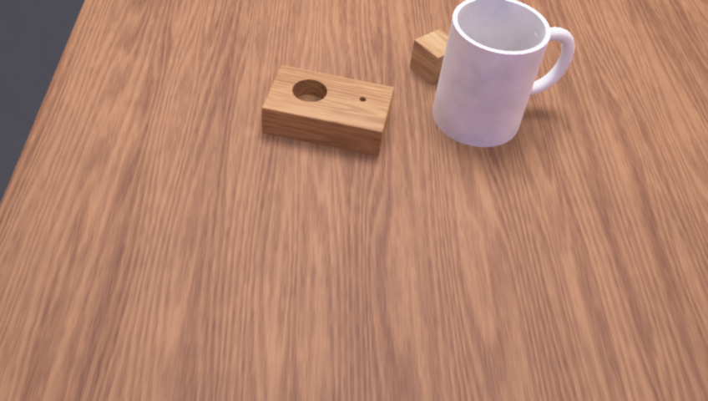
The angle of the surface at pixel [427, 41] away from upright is 90°.
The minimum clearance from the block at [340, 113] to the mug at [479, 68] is 34 millimetres.
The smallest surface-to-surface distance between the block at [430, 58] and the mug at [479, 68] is 13 millimetres.
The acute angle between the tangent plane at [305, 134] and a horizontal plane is 90°.
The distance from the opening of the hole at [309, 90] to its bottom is 15 millimetres.
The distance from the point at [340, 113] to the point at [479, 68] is 106 millimetres.
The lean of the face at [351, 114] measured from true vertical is 90°.
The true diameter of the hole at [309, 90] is 27 millimetres.
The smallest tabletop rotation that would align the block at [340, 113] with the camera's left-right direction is 12°.
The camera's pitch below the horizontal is 48°.
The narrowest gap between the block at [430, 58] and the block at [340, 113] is 52 millimetres.
